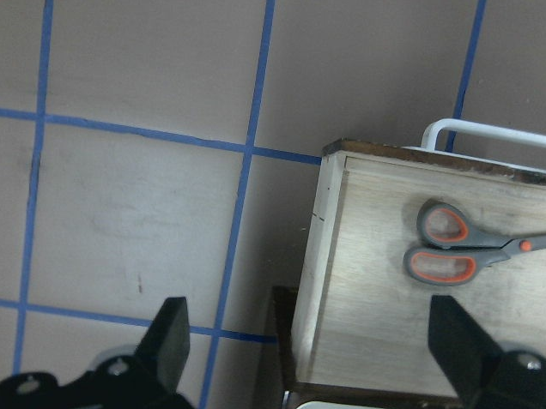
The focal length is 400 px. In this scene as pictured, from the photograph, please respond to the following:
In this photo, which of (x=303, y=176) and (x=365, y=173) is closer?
(x=365, y=173)

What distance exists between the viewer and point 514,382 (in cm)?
9.0

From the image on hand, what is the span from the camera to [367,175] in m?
0.37

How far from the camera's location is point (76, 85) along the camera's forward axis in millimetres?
454

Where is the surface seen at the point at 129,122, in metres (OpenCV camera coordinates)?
(-0.165, -0.095, 0.463)

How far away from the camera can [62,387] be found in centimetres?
10.1

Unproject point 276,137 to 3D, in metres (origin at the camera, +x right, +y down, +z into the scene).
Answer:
(0.004, -0.079, 0.473)

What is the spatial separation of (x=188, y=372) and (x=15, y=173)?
318 millimetres

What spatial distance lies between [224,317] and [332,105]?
0.29 m

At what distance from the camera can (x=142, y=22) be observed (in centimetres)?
44.6

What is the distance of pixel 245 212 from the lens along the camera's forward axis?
19.13 inches

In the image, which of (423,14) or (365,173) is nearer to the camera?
(365,173)

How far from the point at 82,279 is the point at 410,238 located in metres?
0.38

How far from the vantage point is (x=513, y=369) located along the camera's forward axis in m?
0.10

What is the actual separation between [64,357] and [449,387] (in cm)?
44.8

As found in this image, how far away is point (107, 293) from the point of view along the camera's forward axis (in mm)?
495

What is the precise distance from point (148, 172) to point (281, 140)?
0.528ft

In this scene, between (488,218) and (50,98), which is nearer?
(488,218)

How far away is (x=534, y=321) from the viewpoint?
0.39 metres

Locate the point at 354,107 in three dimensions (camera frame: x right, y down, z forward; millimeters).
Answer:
(97, -114, 471)

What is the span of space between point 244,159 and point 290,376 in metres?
0.25
